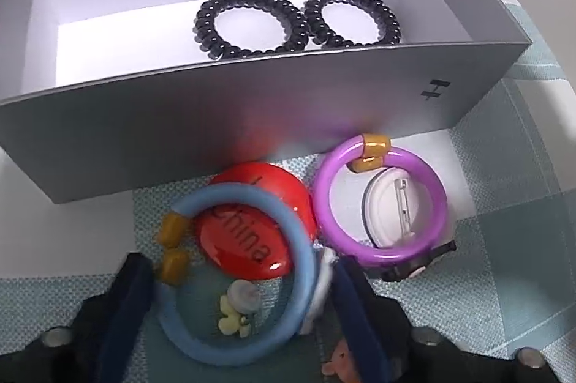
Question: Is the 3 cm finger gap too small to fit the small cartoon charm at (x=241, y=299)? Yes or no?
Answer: No.

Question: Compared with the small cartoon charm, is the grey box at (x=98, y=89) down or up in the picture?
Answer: up

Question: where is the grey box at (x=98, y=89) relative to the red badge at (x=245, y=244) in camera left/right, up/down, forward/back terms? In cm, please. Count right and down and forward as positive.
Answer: [-3.3, -4.3, -4.5]

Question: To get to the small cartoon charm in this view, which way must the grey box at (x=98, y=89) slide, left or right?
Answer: right

